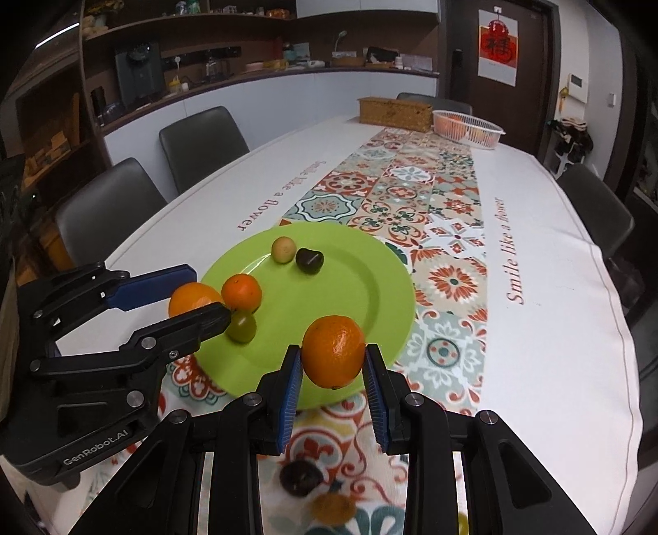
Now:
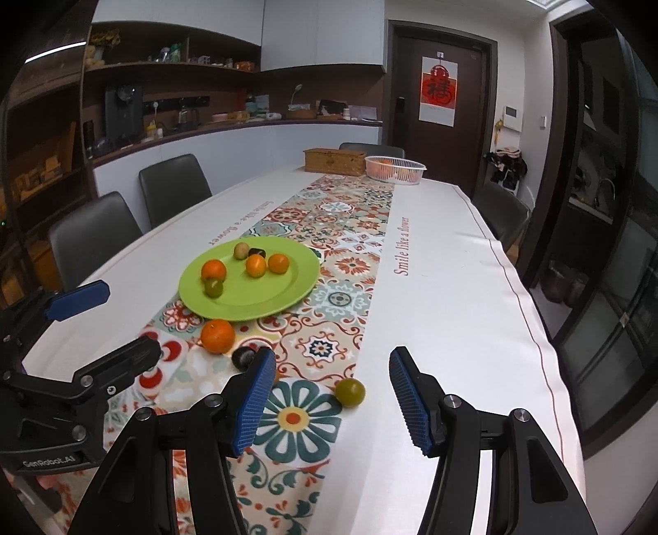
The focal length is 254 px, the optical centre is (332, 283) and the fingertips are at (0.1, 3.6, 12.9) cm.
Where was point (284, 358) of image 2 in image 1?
[361, 470]
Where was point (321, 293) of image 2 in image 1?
[415, 339]
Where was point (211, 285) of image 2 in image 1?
[238, 323]
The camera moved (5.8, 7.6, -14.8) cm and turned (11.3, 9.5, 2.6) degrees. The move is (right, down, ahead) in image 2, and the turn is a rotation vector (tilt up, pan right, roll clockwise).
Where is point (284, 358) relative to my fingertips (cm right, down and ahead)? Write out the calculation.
Match in image 1: (361, 470)
Lens distortion: too large to triangulate
Depth ~ 26.6 cm
Right of the camera ~ -5.3 cm
Down from the camera ~ 8.2 cm
Offset = (right, down, depth) - fingertips = (-5.3, 8.2, 26.6) - (0.1, 3.6, 12.9) = (-5.4, 4.6, 13.7) cm
Is that point where the fingertips would close? no
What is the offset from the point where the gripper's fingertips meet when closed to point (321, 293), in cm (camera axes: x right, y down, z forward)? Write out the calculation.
Match in image 1: (415, 339)
Lens distortion: small
Without the rotation = (415, 339) rotated by (-11.3, -9.5, -2.6) degrees = (378, 388)
Disparity in y = 388 - 293 = 95 px
Pixels from centre = 388 - 283 = 105 px
Depth = (focal length * move down - pixels from centre * move ahead) / disparity = (254 * 7.6 - 105 * (-14.8)) / 95 = (1930.4 - (-1554)) / 95 = 3484.4 / 95 = 36.7 cm
Right of the camera = (x - centre x) * depth / focal length = (321 - 332) * 36.7 / 254 = -1.6 cm
Down from the camera = (y - centre y) * depth / focal length = (293 - 283) * 36.7 / 254 = 1.4 cm
Offset = (right, down, depth) - fingertips = (-1.6, 1.4, 36.7) - (0.1, 3.6, 12.9) = (-1.7, -2.2, 23.8) cm
Is that point where the fingertips would close? no
